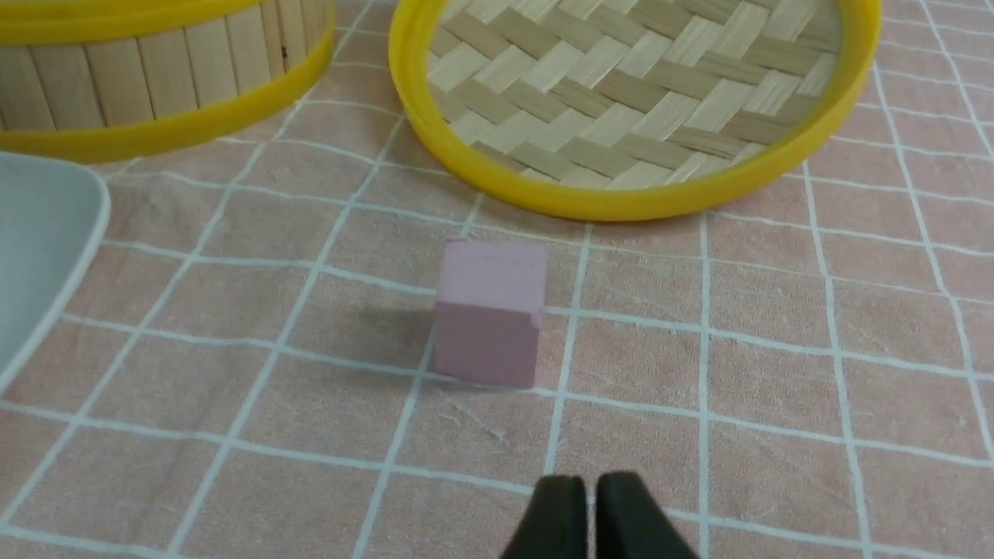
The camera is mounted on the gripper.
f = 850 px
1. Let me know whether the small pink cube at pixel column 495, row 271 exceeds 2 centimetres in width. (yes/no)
yes
